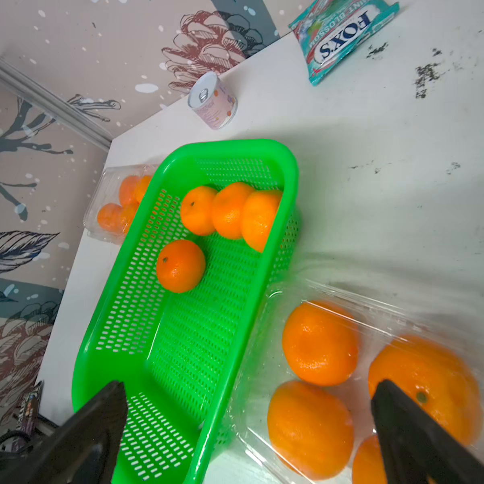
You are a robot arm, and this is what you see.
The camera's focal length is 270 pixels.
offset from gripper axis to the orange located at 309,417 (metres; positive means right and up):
(0.048, -0.133)
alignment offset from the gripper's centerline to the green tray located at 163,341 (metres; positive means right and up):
(-0.140, -0.245)
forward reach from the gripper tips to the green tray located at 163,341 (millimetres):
258
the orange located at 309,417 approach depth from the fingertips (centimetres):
7.5
